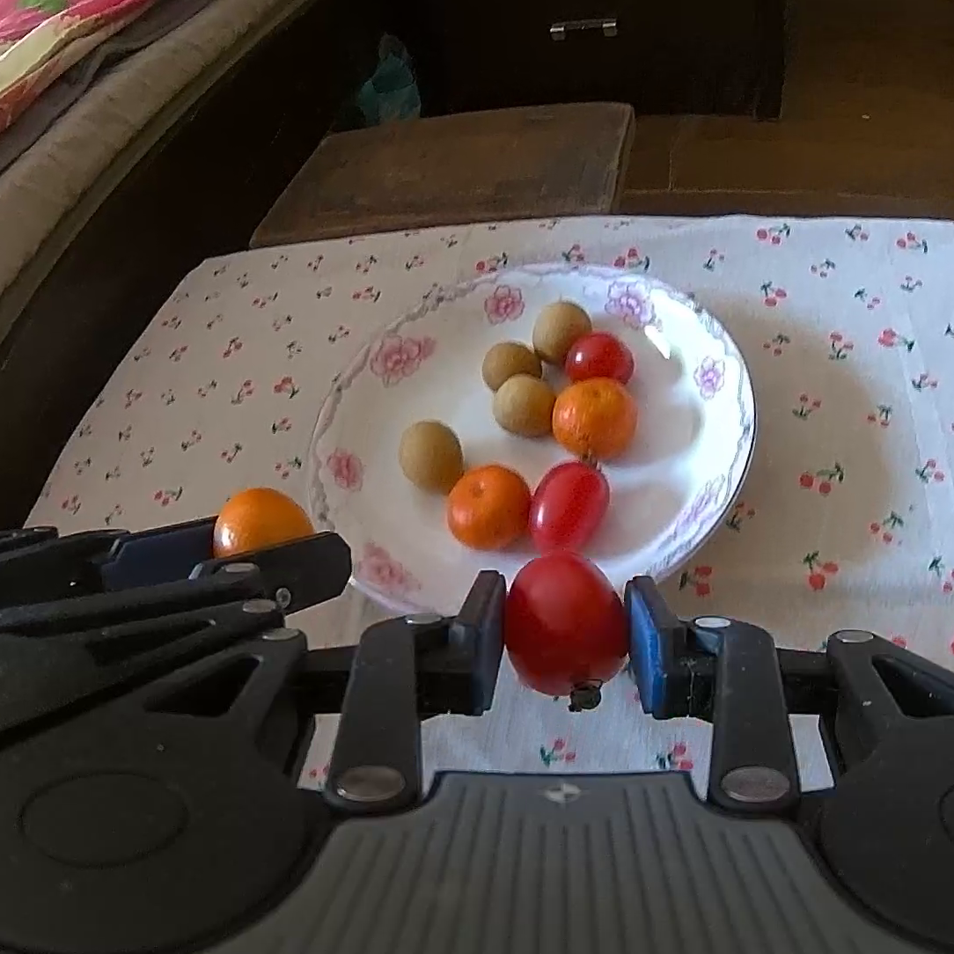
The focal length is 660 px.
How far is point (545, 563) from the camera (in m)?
0.14
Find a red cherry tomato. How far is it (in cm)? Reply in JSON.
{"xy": [567, 630], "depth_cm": 12.7}
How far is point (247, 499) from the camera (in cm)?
17.6
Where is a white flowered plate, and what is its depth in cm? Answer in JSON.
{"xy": [675, 483], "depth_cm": 25.3}
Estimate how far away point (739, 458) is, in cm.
22.8
